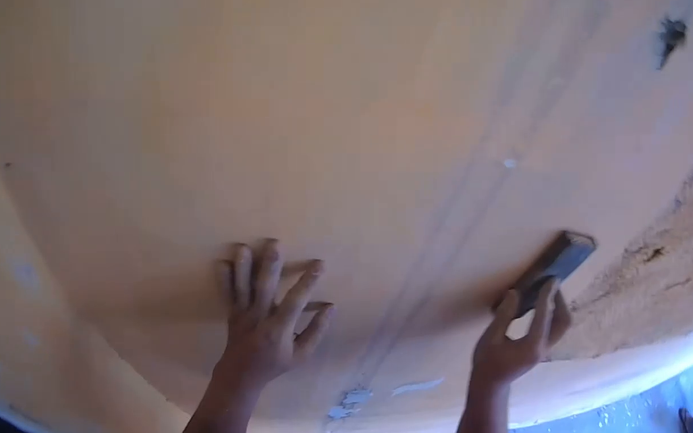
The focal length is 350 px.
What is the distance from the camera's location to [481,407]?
1.105 feet

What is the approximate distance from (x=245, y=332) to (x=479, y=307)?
24.9 centimetres

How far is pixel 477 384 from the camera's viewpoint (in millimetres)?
340

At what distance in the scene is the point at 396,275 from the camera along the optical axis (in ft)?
1.019

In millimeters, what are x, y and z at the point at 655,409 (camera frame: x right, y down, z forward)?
(2152, 1465, 1485)

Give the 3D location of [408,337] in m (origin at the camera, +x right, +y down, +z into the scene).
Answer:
(0.073, 0.151, 0.415)

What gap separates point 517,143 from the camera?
0.204m

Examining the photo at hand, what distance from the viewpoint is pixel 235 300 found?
0.309m

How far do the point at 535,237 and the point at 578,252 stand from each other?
48 mm

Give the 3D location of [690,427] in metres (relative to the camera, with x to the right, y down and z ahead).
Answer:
(2.636, 1.784, 1.339)

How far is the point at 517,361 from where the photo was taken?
0.305 m

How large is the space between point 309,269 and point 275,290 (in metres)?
0.038

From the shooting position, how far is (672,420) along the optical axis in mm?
1395

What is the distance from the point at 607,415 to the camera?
1.491 m

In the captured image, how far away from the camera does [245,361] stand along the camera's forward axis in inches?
12.11
